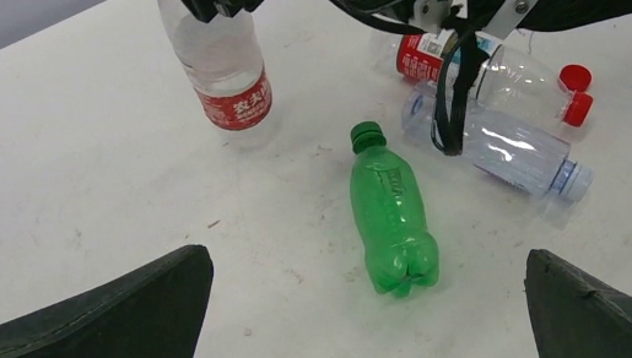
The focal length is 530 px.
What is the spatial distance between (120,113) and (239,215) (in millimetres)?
186

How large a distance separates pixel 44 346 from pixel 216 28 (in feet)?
1.165

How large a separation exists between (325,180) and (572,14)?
1.080 ft

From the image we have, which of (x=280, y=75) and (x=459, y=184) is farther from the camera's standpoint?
(x=280, y=75)

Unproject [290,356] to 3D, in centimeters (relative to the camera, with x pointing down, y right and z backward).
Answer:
(14.3, -2.0, -43.0)

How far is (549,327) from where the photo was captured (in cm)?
11.9

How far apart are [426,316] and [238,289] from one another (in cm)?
16.2

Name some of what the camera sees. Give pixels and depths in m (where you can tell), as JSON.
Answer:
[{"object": "upright clear bottle", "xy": [223, 69]}, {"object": "whitish cap", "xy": [573, 182], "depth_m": 0.434}]

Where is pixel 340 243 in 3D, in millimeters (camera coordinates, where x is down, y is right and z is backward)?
(58, 23, -476)

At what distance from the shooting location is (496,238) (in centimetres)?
45.9

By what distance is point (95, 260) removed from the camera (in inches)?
19.66

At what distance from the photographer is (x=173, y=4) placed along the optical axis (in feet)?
1.271

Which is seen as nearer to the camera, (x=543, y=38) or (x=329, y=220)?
(x=329, y=220)

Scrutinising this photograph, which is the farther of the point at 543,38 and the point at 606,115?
the point at 543,38

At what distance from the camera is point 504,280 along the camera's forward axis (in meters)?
0.438

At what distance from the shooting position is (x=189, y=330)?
0.455ft

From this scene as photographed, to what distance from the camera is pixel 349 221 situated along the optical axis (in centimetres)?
48.7

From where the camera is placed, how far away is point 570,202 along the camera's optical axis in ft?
1.532
